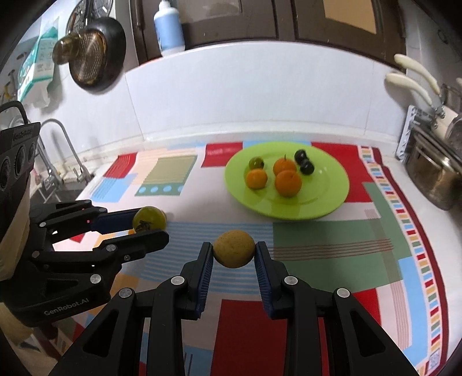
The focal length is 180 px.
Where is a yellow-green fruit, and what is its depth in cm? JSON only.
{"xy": [234, 247], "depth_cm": 10.8}
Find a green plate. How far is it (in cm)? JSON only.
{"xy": [324, 189], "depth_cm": 25.8}
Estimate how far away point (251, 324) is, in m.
0.146
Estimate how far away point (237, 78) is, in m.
0.303
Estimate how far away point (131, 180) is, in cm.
36.1
